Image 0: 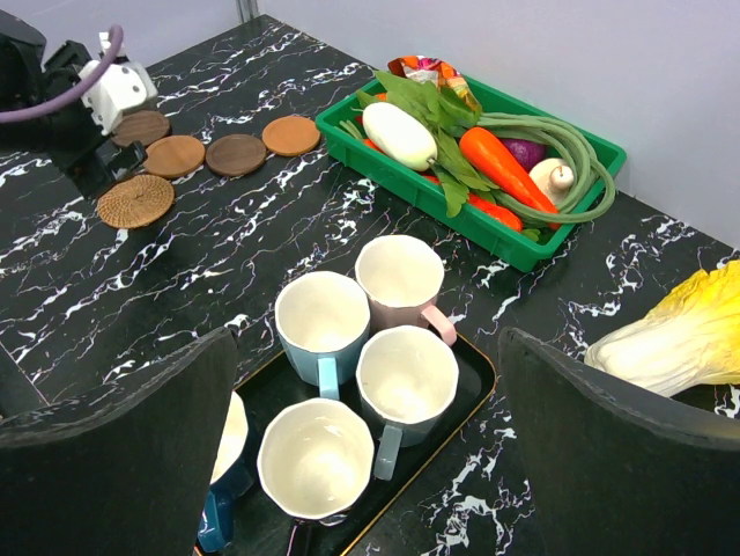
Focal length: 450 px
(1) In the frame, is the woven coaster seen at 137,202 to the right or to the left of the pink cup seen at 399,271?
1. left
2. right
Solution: 1
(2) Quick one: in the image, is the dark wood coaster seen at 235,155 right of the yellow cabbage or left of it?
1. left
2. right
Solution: 1
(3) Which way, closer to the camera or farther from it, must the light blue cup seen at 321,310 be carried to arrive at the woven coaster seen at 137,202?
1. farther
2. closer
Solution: 1
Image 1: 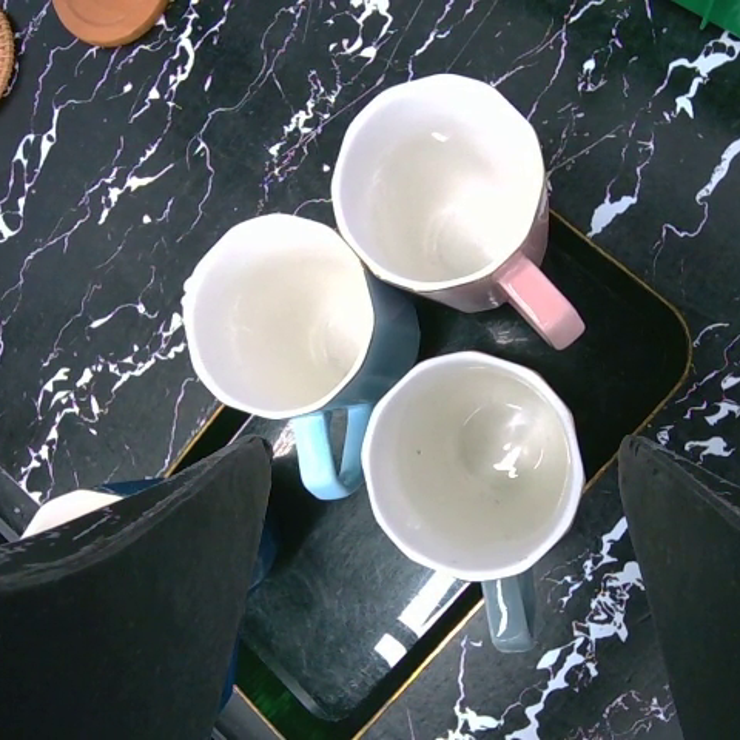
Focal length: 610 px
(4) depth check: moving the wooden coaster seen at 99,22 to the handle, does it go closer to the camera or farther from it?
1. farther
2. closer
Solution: 2
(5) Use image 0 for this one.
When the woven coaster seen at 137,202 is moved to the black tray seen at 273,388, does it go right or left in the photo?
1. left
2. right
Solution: 2
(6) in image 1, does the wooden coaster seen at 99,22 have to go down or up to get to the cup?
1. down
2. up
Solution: 1
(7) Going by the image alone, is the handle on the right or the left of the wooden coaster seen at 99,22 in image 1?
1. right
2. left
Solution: 1
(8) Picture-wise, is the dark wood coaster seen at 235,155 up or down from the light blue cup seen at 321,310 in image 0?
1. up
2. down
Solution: 1
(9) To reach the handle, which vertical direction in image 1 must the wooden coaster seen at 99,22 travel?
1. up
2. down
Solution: 2
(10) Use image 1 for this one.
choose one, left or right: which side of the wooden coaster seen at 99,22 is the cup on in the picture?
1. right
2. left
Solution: 1
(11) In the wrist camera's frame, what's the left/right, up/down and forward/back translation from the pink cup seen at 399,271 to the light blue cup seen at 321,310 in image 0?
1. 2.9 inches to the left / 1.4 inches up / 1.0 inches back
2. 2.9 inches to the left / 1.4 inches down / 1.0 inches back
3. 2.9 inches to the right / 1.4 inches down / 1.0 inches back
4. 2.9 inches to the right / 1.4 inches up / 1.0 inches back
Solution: 2
